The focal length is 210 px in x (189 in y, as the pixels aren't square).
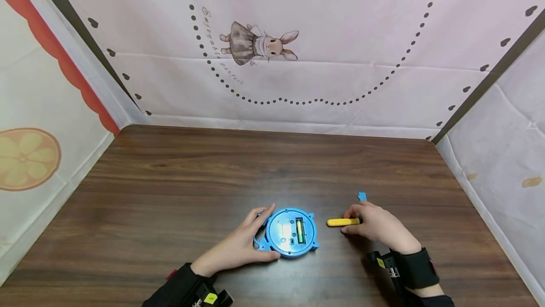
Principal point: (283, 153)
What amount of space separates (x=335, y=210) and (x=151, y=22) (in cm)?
60.0

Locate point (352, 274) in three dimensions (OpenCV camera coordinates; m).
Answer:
(0.138, 0.269, 0.415)

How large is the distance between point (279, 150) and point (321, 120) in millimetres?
167

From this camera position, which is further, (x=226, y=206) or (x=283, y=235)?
(x=226, y=206)

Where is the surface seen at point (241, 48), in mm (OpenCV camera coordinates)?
(-96, -266, 470)

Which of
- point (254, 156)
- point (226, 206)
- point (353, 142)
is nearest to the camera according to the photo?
point (226, 206)

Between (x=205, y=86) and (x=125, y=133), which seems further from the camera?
(x=125, y=133)

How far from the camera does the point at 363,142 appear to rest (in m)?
0.68

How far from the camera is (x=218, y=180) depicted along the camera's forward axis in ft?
1.75

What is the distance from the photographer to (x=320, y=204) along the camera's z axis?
50.5 cm

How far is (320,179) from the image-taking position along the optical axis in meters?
0.56

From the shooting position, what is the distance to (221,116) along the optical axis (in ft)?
2.06

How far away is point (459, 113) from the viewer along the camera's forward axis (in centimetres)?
61.2

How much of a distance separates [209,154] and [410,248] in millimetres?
518

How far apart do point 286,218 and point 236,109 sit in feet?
1.20

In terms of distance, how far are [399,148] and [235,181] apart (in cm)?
51.9

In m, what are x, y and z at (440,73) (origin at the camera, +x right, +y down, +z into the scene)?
(0.402, -0.228, 0.530)

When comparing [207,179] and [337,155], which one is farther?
[337,155]

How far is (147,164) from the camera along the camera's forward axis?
0.56 m

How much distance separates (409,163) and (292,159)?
347 millimetres

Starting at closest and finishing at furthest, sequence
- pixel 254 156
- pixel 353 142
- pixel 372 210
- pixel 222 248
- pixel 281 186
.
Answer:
pixel 222 248
pixel 372 210
pixel 281 186
pixel 254 156
pixel 353 142

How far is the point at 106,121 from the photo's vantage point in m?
0.59

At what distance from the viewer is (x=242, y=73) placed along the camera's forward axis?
51.8cm
